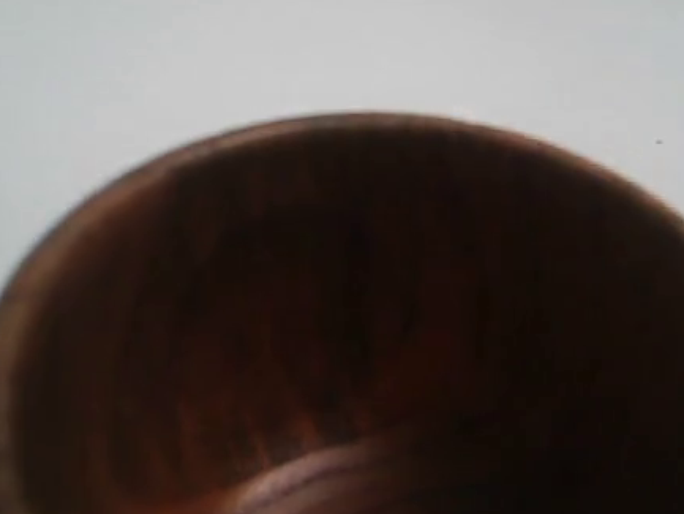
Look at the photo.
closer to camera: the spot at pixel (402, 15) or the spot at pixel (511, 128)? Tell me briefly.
Going with the spot at pixel (511, 128).
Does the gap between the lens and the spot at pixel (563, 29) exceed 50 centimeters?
no
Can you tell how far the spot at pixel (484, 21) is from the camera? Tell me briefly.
Estimated at 29.8 centimeters.
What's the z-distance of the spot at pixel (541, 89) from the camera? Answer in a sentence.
It's about 26.0 centimeters away.
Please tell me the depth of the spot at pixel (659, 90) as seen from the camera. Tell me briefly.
Close to 26.3 centimeters.
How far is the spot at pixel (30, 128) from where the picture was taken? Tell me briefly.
22.9 centimeters.
